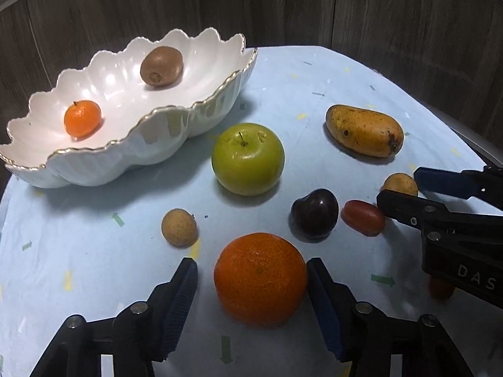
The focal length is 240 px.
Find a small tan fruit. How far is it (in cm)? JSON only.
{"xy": [180, 229], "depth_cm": 13.3}
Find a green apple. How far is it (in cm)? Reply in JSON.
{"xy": [248, 153], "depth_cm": 13.8}
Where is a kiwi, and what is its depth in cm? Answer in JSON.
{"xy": [162, 66], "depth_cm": 23.9}
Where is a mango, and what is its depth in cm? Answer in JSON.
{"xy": [368, 132], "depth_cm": 16.6}
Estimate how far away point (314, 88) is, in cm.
26.7
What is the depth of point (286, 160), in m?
0.186
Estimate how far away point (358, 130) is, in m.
0.170
